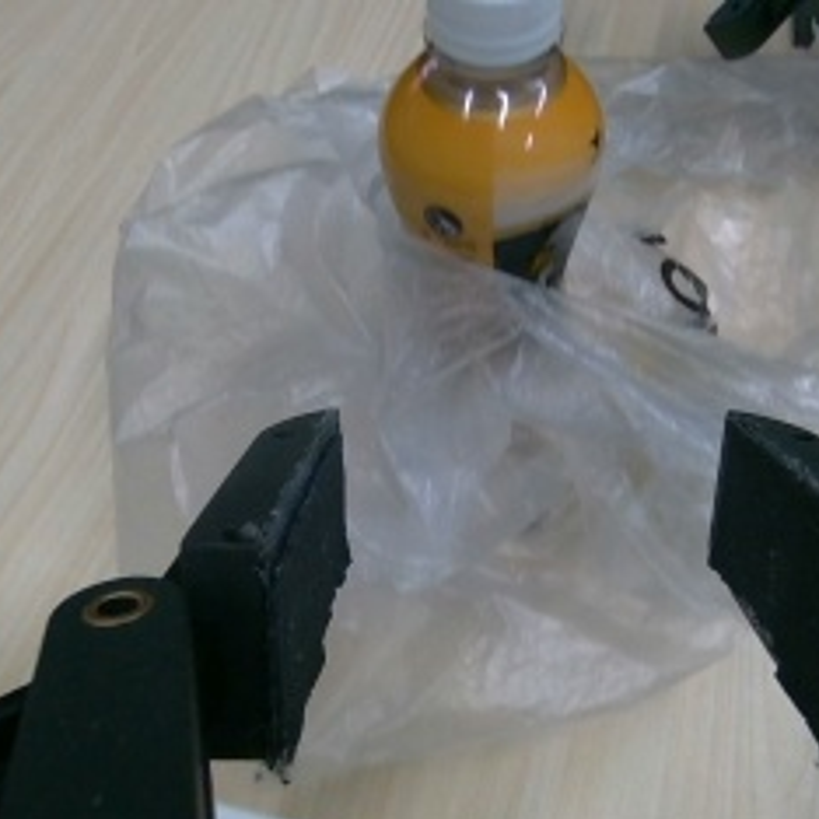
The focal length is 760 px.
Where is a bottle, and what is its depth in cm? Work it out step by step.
Location: (495, 117)
Edge pixels: (393, 89), (596, 157)
Size in pixels = √((596 - 393)² + (157 - 89)²) = 214 px
Physical size ≈ 5.3 cm
Distance from the camera = focal length × physical size / size in pixels = 760 × 5.3 / 214 = 18.8 cm
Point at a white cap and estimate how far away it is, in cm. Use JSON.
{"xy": [505, 36], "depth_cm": 16.3}
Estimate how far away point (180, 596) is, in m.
0.068
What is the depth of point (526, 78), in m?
0.174
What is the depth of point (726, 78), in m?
0.347
